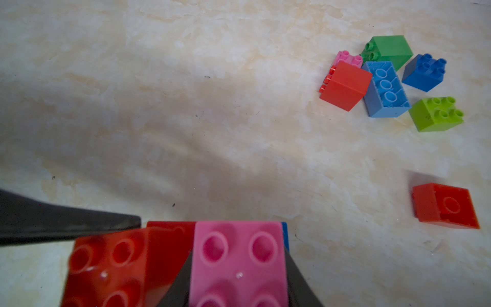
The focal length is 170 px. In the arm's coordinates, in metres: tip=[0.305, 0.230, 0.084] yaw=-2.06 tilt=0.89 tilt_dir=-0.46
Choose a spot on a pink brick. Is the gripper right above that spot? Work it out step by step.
Pink brick: pixel (237, 270)
Going straight down, the gripper lands at: (240, 245)
Offset right in the picture ≈ 0.000 m
Offset up in the picture ≈ -0.004 m
Picture right, in the arm's axes = (cos(yaw), sin(yaw)) = (cos(-2.06), sin(-2.06)) = (-0.470, -0.883)
Picture up, in the arm's axes = (-sin(yaw), cos(yaw)) = (0.883, -0.470)
Move = offset right × picture right + offset up × picture up = 0.000 × (-0.470, -0.883) + (-0.004) × (0.883, -0.470) = (-0.004, 0.002) m
New position = tip + move = (0.305, 0.230) + (-0.004, 0.002) = (0.301, 0.232) m
Distance to move = √((-0.004)² + 0.002²) = 0.004 m
Lined up (within 0.02 m)? 0.004 < 0.02, so yes
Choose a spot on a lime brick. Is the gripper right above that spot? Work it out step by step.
Lime brick: pixel (435, 115)
Going straight down, the gripper lands at: (240, 245)
Offset right in the picture ≈ 0.211 m
Offset up in the picture ≈ 0.115 m
Picture right, in the arm's axes = (cos(yaw), sin(yaw)) = (cos(-2.06), sin(-2.06)) = (-0.470, -0.883)
Picture up, in the arm's axes = (-sin(yaw), cos(yaw)) = (0.883, -0.470)
Move = offset right × picture right + offset up × picture up = 0.211 × (-0.470, -0.883) + 0.115 × (0.883, -0.470) = (0.002, -0.240) m
New position = tip + move = (0.305, 0.230) + (0.002, -0.240) = (0.307, -0.010) m
Distance to move = √(0.002² + (-0.240)²) = 0.240 m
Lined up (within 0.02 m)? 0.240 ≥ 0.02, so no
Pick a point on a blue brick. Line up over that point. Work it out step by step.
Blue brick: pixel (386, 98)
Going straight down, the gripper lands at: (240, 245)
Offset right in the picture ≈ 0.163 m
Offset up in the picture ≈ 0.135 m
Picture right, in the arm's axes = (cos(yaw), sin(yaw)) = (cos(-2.06), sin(-2.06)) = (-0.470, -0.883)
Picture up, in the arm's axes = (-sin(yaw), cos(yaw)) = (0.883, -0.470)
Move = offset right × picture right + offset up × picture up = 0.163 × (-0.470, -0.883) + 0.135 × (0.883, -0.470) = (0.043, -0.207) m
New position = tip + move = (0.305, 0.230) + (0.043, -0.207) = (0.348, 0.023) m
Distance to move = √(0.043² + (-0.207)²) = 0.211 m
Lined up already (within 0.02 m)? 0.211 ≥ 0.02, so no
